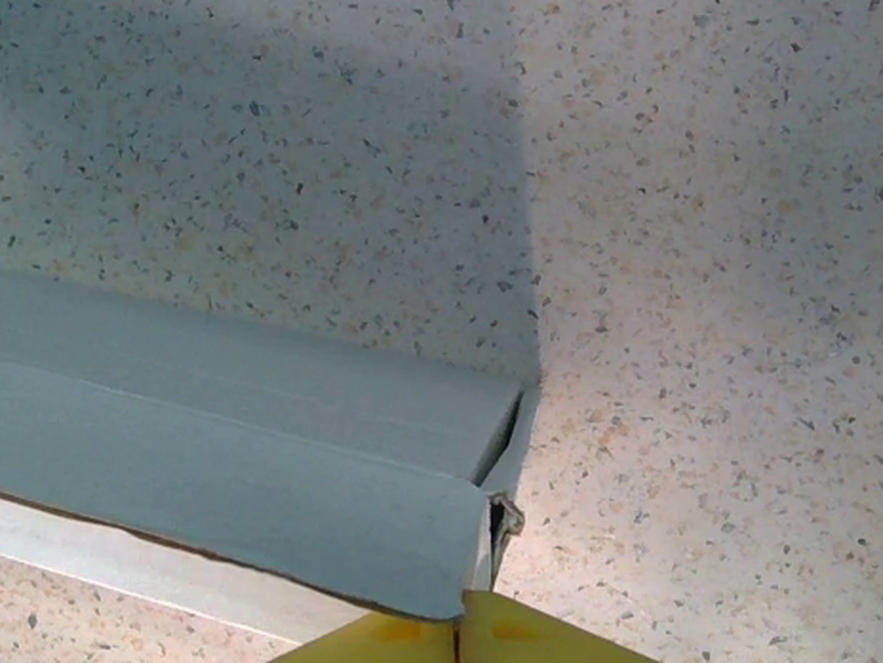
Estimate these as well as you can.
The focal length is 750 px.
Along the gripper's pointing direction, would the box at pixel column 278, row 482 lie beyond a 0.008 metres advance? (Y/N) Y.
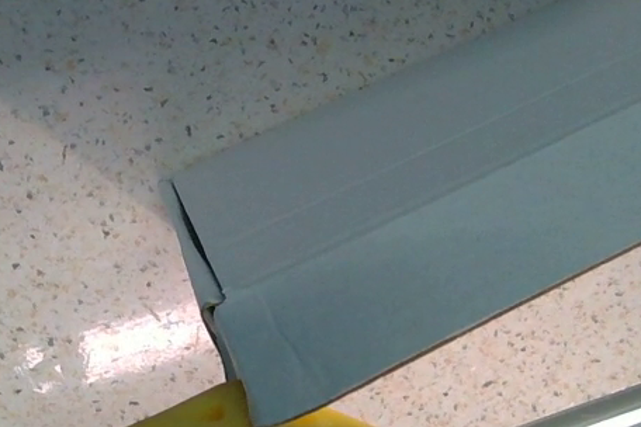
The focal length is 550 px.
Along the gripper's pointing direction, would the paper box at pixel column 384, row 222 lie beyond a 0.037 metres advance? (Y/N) N.
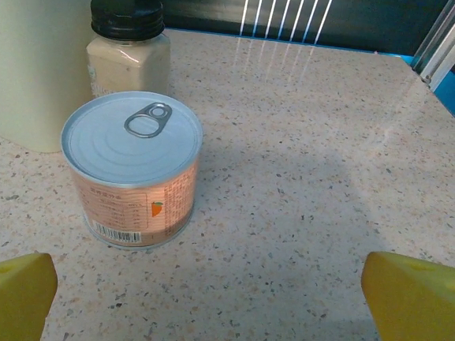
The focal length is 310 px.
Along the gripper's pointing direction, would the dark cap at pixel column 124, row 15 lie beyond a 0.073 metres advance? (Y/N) Y.
